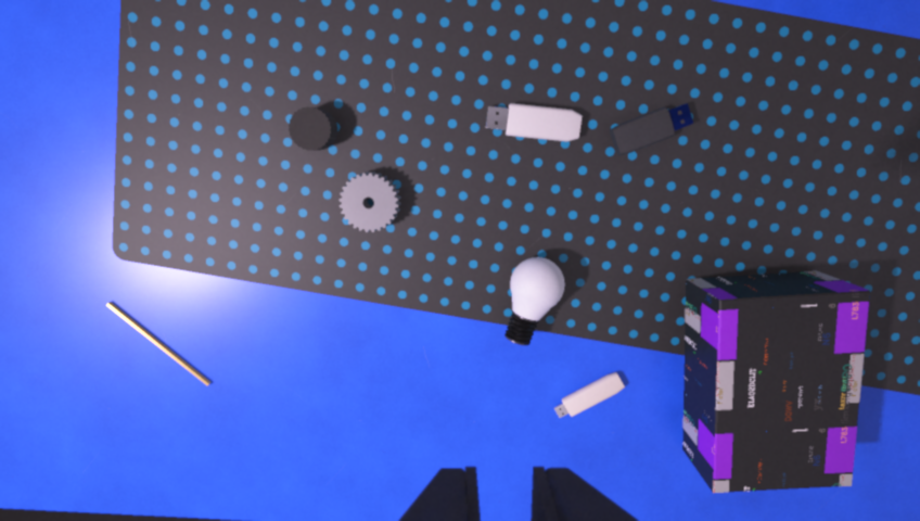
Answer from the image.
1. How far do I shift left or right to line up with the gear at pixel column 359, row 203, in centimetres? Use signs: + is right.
-6.2
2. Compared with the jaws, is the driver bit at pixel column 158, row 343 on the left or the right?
left
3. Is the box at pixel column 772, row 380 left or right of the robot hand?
right
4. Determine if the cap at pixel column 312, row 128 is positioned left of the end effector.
Yes.
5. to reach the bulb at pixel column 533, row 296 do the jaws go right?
Yes.
